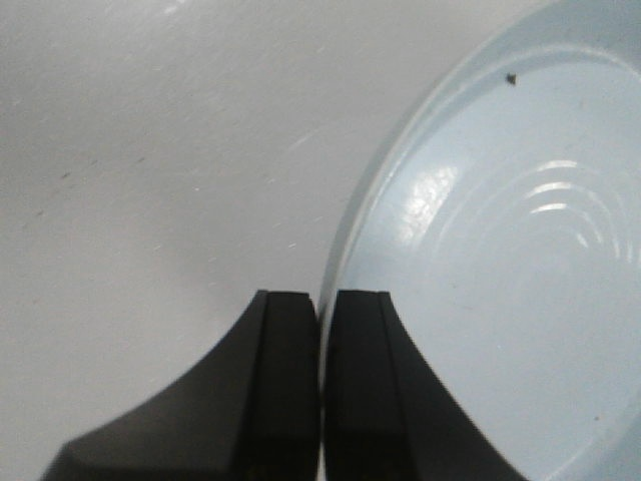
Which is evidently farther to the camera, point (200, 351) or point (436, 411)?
point (200, 351)

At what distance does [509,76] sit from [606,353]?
0.352 ft

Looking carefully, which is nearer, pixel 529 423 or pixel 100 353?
pixel 529 423

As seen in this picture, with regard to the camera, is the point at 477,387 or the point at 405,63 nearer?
the point at 477,387

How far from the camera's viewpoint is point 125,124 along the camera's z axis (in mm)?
205

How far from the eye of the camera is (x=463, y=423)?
74mm

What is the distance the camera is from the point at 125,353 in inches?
8.28

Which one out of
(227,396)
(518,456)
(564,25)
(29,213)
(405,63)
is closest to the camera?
(227,396)

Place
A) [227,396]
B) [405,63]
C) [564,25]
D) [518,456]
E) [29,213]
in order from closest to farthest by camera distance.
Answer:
[227,396], [564,25], [518,456], [29,213], [405,63]

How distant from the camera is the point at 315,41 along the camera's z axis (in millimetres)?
217

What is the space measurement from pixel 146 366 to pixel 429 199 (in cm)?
14.4

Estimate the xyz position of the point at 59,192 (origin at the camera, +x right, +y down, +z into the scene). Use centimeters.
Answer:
(-10.6, -1.0, 20.1)

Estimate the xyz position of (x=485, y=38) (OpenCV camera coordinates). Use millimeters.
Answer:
(77, -85, 234)

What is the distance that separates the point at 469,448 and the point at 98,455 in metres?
0.049

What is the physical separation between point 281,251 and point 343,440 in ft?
0.491

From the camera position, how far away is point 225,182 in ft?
0.702

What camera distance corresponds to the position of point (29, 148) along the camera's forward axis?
198 mm

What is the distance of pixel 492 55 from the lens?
0.143 metres

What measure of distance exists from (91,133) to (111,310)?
74 millimetres

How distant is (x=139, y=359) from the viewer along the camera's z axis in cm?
21.2

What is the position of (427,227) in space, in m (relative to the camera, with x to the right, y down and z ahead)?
(0.031, 0.003, 0.146)

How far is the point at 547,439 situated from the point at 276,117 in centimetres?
16.3

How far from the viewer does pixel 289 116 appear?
0.218m
